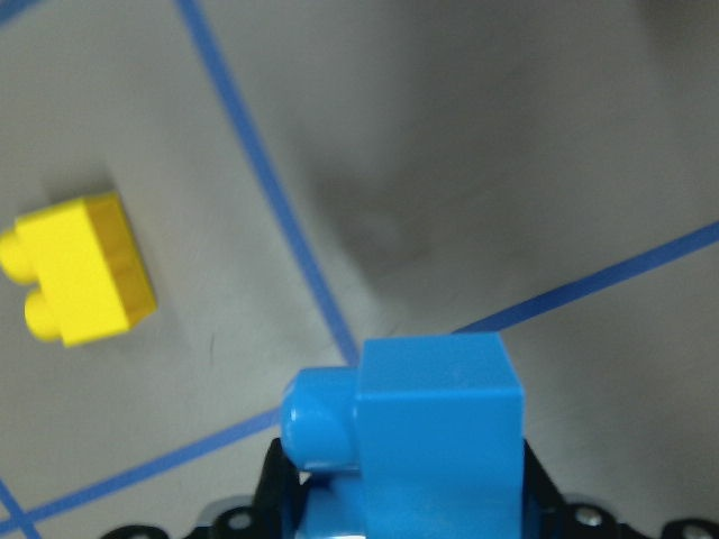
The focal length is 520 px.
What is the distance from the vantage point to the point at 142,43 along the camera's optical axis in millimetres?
256

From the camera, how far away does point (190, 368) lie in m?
0.30

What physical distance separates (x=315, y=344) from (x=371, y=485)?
0.571 feet

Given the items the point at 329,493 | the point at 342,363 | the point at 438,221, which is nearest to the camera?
the point at 329,493

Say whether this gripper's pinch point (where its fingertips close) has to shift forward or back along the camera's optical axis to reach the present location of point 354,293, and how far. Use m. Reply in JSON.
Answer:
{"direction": "forward", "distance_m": 0.125}

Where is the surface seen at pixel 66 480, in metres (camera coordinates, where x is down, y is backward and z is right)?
(0.133, -0.330, -0.188)

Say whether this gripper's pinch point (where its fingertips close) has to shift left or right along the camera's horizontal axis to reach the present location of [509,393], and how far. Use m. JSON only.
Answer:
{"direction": "right", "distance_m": 0.020}

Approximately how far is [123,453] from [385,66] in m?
0.27

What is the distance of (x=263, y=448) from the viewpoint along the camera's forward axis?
31.5cm

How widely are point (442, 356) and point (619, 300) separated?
18.6 centimetres

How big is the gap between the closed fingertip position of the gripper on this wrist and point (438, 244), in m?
0.14

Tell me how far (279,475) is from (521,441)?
5.9 centimetres

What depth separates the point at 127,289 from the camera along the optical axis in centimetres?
27.4

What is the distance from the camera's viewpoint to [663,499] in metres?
0.31

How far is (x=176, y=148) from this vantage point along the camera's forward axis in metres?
0.27

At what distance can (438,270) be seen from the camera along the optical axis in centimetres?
27.9

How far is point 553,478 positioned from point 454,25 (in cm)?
25.8

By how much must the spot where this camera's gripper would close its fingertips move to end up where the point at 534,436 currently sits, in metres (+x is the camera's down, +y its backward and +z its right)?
(0.038, -0.142, 0.087)

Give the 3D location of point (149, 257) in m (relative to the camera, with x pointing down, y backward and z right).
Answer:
(-0.008, -0.286, -0.117)

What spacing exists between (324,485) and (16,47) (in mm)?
264

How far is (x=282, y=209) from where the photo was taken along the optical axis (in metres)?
0.28

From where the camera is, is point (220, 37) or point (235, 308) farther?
point (235, 308)

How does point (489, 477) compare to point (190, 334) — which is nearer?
point (489, 477)

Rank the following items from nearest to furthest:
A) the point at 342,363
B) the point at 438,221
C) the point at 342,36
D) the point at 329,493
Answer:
the point at 329,493 < the point at 342,36 < the point at 438,221 < the point at 342,363

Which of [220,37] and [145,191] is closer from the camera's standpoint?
[220,37]

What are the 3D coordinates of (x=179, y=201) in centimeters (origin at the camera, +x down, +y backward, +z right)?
(-3.7, -27.7, -9.7)

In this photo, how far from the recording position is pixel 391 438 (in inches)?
4.72
